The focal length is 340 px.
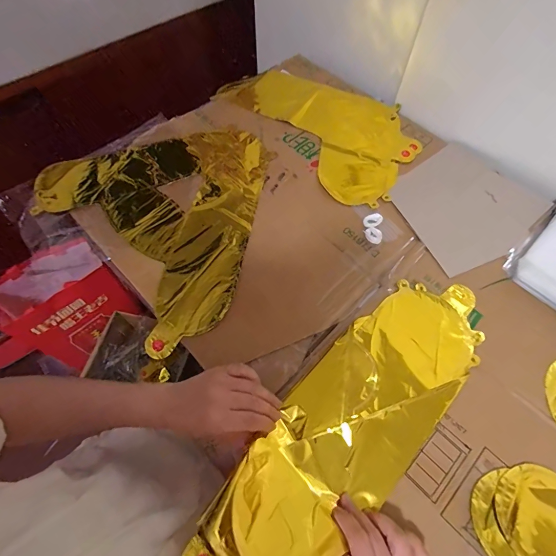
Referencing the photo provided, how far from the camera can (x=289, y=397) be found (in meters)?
0.403

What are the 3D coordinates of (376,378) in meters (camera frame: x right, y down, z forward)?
(0.119, 0.120, 0.409)

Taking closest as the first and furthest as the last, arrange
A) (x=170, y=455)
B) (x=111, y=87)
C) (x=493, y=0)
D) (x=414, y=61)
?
(x=170, y=455), (x=493, y=0), (x=414, y=61), (x=111, y=87)

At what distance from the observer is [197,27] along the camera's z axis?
2.854ft

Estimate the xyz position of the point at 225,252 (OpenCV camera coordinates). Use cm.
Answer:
(-7.6, -3.7, 48.9)

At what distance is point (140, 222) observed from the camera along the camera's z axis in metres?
0.517

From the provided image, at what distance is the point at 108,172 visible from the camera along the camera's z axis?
555 mm

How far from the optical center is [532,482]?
364 millimetres

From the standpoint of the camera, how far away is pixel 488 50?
52.0 cm

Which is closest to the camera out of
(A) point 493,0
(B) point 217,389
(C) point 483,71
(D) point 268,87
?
(B) point 217,389

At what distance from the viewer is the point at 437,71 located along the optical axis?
1.925 ft

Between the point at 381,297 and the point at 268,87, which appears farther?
the point at 268,87

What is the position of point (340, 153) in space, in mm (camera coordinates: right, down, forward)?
(110, -219, 596)

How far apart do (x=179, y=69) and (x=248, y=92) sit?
382mm

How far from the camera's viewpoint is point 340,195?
54.8cm

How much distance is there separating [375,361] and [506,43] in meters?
0.505

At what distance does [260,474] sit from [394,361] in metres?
0.203

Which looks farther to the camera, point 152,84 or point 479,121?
point 152,84

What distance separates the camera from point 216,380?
14.56 inches

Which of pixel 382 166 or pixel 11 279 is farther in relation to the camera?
pixel 11 279

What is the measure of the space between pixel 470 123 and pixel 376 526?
627 millimetres

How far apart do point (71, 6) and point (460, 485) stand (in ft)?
3.711

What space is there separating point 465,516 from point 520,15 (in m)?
0.636
